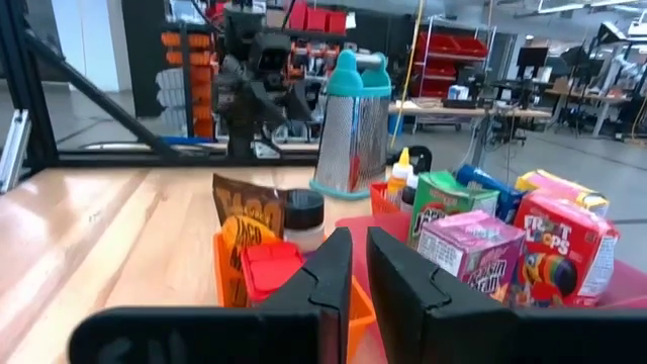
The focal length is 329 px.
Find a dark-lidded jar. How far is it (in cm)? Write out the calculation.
Location: (302, 210)
Edges: (284, 222), (322, 222)
Size in pixels = 322 − 284 = 38 px
True size ≈ 3.4 cm
Distance from the camera = focal length × true size / size in pixels = 329 × 3.4 / 38 = 29.4 cm
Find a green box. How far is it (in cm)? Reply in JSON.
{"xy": [442, 208], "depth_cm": 34.0}
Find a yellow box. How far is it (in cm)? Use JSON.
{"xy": [554, 188], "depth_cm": 32.5}
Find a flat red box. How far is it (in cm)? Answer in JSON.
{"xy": [265, 265], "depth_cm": 24.8}
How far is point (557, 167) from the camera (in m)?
3.799
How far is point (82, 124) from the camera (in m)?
3.539
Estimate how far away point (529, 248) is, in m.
0.308
